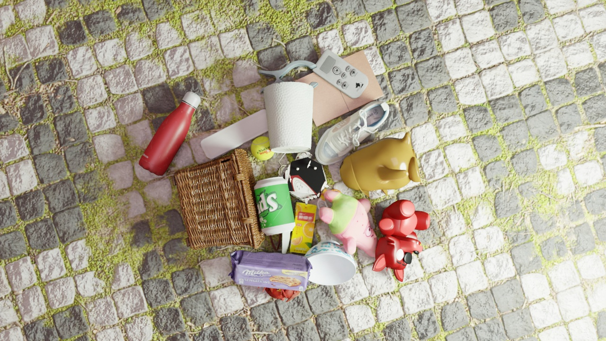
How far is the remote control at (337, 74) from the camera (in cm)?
119.7
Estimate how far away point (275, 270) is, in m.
1.05
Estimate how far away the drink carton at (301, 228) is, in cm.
118.6
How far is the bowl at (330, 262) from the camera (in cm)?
114.6
